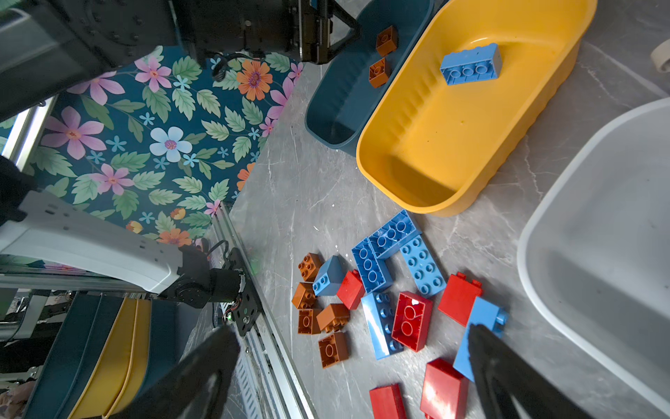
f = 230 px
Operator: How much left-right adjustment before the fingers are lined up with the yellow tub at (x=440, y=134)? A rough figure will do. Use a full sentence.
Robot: The lateral move that lines the hand up with the yellow tub at (x=440, y=134) is 5 inches to the right.
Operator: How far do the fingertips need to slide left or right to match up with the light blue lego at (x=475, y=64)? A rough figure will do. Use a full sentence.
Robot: Centering the tool tip on the light blue lego at (x=475, y=64) calls for a sideways translation of 6 inches to the right.
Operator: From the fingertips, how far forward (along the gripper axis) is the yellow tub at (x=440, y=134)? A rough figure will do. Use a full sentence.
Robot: Moving straight along its axis, the tool tip reaches the level of the yellow tub at (x=440, y=134) after 10 inches.
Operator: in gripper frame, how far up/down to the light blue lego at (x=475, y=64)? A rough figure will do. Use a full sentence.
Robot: In the gripper frame, the vertical correction needed to align with the light blue lego at (x=475, y=64) is 4 inches up.
